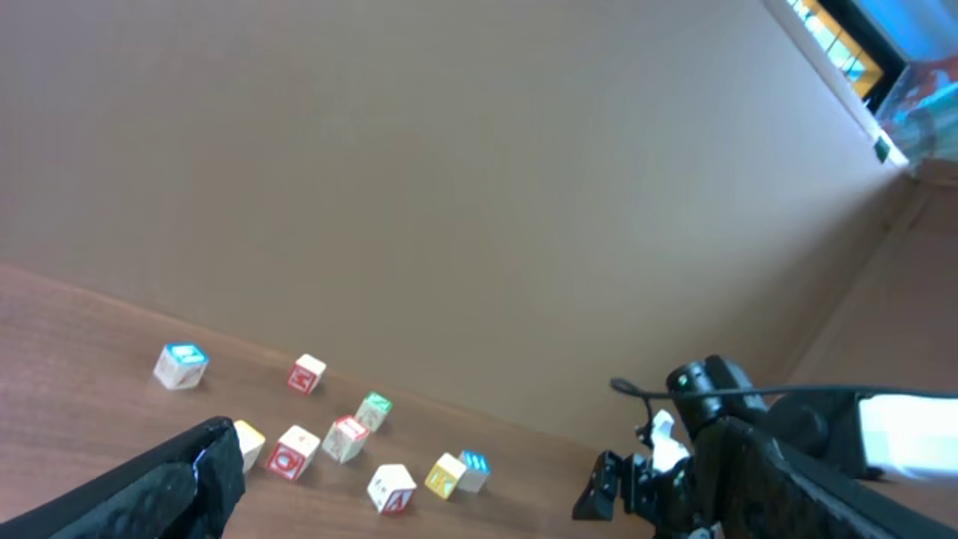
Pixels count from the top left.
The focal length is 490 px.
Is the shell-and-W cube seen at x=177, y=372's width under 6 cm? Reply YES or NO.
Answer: YES
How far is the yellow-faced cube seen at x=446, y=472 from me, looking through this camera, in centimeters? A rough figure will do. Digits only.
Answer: 51
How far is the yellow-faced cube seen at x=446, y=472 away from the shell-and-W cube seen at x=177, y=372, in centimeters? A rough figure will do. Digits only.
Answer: 28
